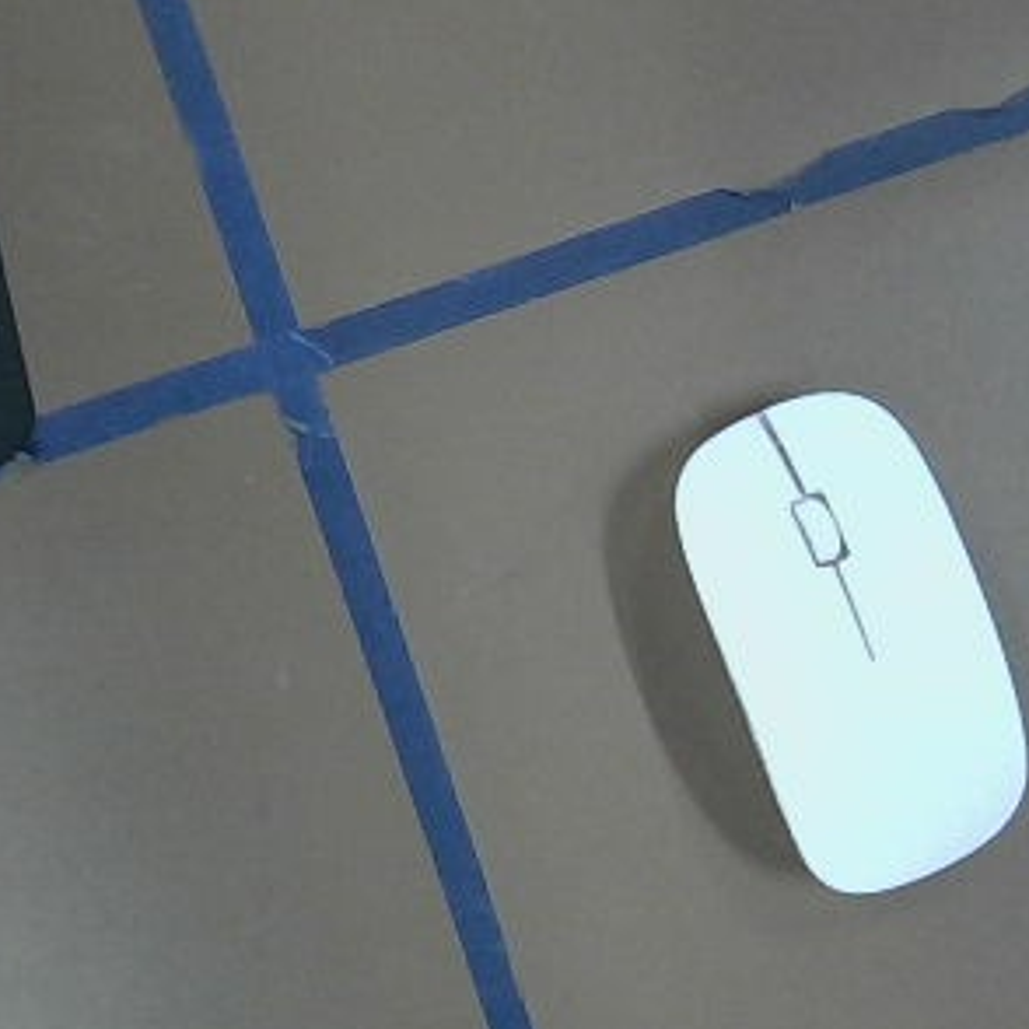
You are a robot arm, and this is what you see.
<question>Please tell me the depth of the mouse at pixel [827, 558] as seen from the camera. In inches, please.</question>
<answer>approx. 13.6in</answer>
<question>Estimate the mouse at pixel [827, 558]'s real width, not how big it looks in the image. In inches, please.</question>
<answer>approx. 2.2in</answer>
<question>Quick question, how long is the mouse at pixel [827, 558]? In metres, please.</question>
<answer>approx. 0.111m</answer>
